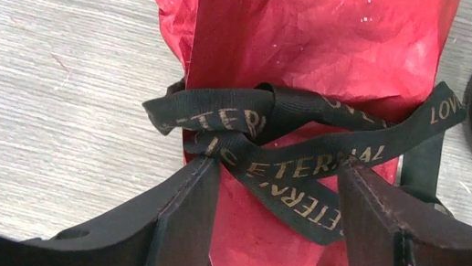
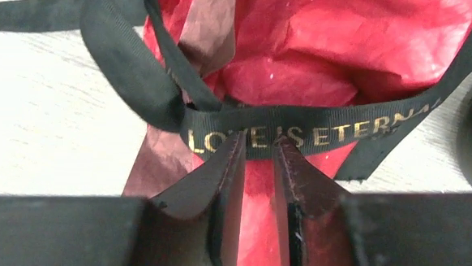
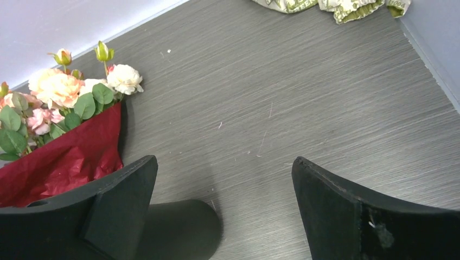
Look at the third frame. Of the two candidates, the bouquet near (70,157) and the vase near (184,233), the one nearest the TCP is the vase.
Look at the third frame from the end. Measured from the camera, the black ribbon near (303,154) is 14.4 cm away.
